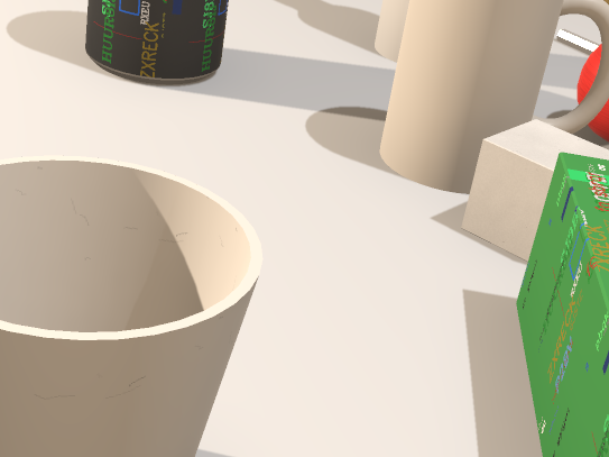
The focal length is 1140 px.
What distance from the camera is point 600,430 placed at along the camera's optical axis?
31.0 cm

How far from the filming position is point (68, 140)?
52.5cm

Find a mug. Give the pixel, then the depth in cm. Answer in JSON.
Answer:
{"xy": [482, 52], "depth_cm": 50.8}

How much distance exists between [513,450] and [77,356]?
0.176 meters

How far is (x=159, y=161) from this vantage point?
0.521 meters

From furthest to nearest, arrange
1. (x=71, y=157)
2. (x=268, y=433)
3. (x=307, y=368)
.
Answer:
(x=307, y=368)
(x=268, y=433)
(x=71, y=157)

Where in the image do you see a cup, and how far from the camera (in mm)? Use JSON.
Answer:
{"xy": [56, 404], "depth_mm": 255}

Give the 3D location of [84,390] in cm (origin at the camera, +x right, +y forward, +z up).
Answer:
(-4.9, 25.3, -3.6)

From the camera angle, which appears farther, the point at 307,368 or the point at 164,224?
the point at 307,368

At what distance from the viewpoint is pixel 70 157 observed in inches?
12.59

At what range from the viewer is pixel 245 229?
0.979 feet

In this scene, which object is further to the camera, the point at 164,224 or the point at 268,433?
the point at 268,433

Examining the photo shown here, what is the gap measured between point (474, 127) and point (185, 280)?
240 mm

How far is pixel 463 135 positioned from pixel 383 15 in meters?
0.193

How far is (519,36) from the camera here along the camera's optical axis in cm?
50.6

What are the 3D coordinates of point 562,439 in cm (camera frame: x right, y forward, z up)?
(7.9, 34.8, -6.5)

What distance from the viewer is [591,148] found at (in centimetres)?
49.6

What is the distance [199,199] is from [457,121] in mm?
236

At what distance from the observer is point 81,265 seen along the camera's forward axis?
0.329 m
